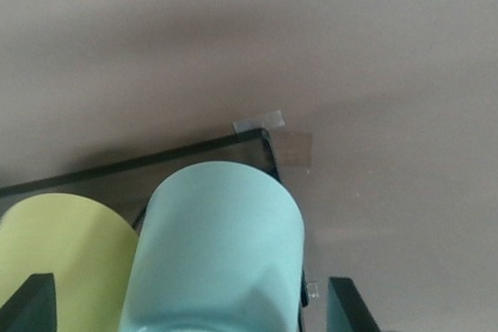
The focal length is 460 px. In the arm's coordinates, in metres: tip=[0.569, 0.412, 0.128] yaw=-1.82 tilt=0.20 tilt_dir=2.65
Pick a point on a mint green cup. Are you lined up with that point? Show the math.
Mint green cup: pixel (208, 323)
Where the gripper would land: (195, 287)
Error right in the picture ≈ 0.006 m
Error up in the picture ≈ 0.001 m
Picture right, in the arm's axes = (cos(yaw), sin(yaw)) = (cos(-1.82), sin(-1.82)) = (-0.247, -0.969)
Picture up, in the arm's axes = (-sin(yaw), cos(yaw)) = (0.969, -0.247)
Move = error right × picture right + error up × picture up = 0.006 × (-0.247, -0.969) + 0.001 × (0.969, -0.247) = (-0.001, -0.006) m
New position = tip + move = (0.569, 0.412) + (-0.001, -0.006) = (0.568, 0.406) m
Length of the move = √((-0.001)² + (-0.006)²) = 0.006 m
Lined up (within 0.02 m)? 0.006 < 0.02, so yes
